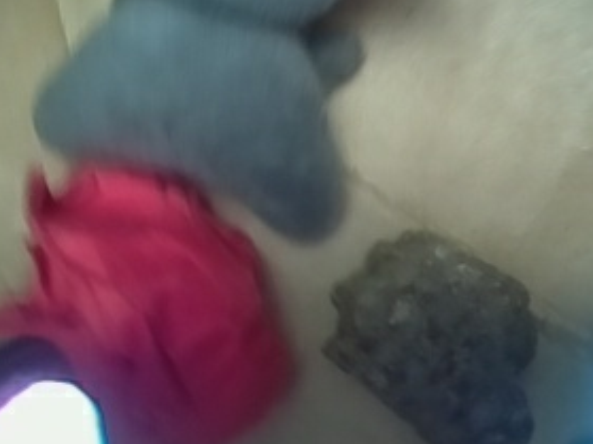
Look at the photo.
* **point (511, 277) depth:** 13.4cm
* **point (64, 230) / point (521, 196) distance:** 8.2cm
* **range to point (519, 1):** 12.8cm
